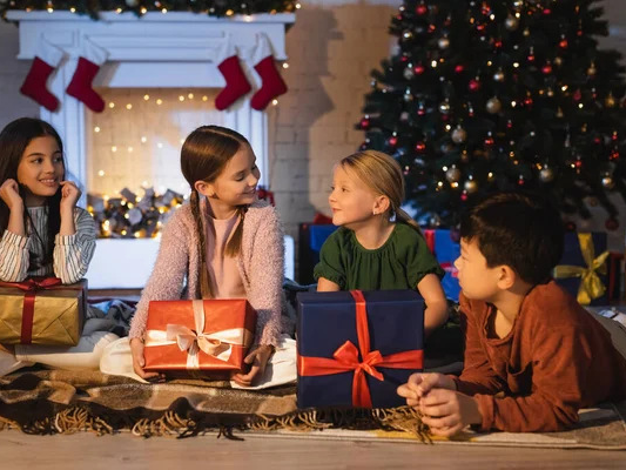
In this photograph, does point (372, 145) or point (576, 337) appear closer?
point (576, 337)

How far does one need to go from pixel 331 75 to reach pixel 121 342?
3175mm

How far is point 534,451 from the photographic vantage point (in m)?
2.03

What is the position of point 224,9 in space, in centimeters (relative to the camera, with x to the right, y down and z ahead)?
(-50, -127, 484)

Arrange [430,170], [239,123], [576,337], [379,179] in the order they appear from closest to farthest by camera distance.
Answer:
1. [576,337]
2. [379,179]
3. [430,170]
4. [239,123]

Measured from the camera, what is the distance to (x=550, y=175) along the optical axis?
4.11m

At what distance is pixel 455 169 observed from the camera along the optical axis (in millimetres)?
4152

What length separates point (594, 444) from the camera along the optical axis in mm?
2042

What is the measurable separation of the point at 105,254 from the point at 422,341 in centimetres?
302

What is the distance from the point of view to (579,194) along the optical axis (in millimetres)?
4354

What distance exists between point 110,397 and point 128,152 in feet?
10.5

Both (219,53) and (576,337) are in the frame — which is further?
(219,53)

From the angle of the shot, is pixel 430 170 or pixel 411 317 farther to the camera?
pixel 430 170

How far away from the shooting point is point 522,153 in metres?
4.25

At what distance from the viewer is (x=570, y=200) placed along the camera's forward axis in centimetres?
478

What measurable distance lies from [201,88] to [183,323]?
3.24 m

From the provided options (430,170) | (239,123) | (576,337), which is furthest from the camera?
(239,123)

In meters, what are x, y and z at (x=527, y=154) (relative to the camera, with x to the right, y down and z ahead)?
(1.06, -0.40, 4.26)

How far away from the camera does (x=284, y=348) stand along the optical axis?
249 cm

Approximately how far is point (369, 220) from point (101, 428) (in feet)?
3.23

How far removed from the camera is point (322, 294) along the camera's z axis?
2.21 meters

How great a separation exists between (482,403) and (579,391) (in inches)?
9.4

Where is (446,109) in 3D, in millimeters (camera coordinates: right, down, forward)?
(644, -602, 4144)
